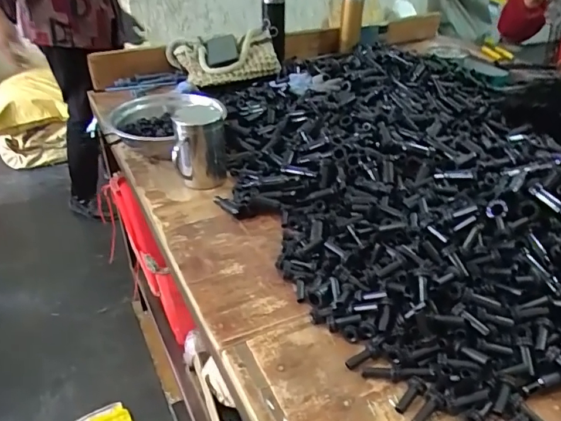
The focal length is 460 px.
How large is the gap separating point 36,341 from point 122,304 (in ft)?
0.910

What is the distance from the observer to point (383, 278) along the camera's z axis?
524 mm

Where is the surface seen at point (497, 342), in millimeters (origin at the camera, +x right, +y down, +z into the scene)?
(220, 134, 464)

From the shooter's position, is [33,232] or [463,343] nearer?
[463,343]

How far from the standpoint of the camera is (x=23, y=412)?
4.090 feet

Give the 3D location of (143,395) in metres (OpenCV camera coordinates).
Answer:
(-0.381, 0.514, 1.263)

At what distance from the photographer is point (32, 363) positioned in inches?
53.36

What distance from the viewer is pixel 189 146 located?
709mm

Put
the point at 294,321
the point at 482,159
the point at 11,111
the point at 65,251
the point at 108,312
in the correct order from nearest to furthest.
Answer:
the point at 294,321, the point at 482,159, the point at 108,312, the point at 65,251, the point at 11,111

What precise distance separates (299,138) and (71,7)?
3.706 feet

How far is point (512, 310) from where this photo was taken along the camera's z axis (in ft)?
1.604

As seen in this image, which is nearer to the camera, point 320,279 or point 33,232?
point 320,279

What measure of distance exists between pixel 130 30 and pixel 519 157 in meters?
1.564

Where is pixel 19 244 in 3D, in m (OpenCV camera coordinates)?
(-1.016, 0.131, 1.761)

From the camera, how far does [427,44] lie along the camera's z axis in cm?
146.2

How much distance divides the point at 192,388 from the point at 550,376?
869 mm

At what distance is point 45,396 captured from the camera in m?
1.277

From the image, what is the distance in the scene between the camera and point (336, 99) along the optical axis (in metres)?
0.913

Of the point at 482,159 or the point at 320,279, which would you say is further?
the point at 482,159

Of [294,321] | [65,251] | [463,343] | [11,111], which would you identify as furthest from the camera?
[11,111]

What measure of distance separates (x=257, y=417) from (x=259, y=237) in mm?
277

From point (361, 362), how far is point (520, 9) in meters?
1.283

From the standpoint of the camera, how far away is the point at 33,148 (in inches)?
83.22
